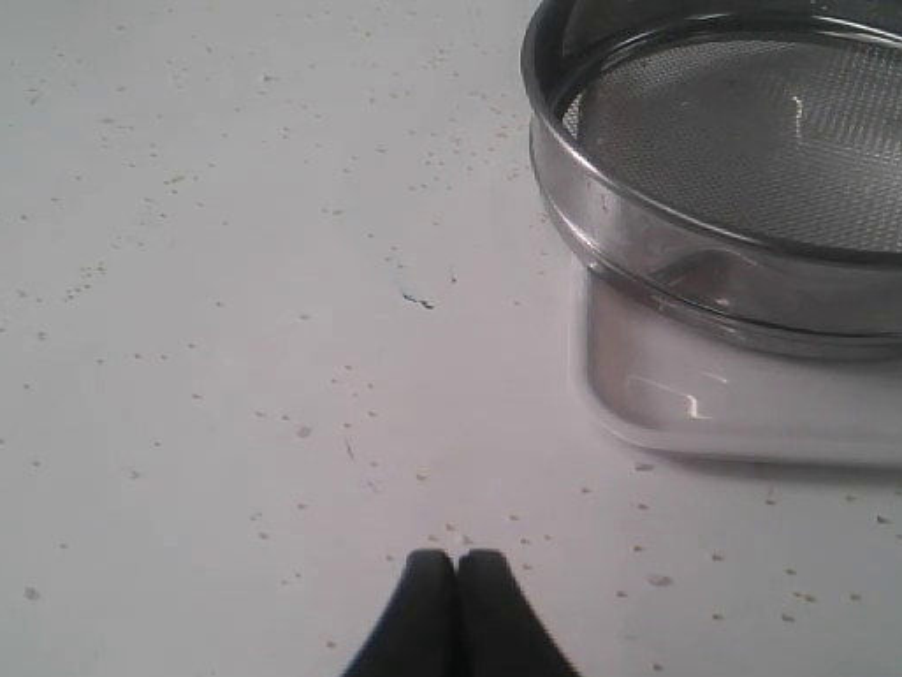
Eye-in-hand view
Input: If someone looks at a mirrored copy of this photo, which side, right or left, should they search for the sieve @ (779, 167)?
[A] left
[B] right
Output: [A] left
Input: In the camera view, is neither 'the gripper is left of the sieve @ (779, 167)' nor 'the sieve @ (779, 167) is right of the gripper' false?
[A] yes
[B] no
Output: [A] yes
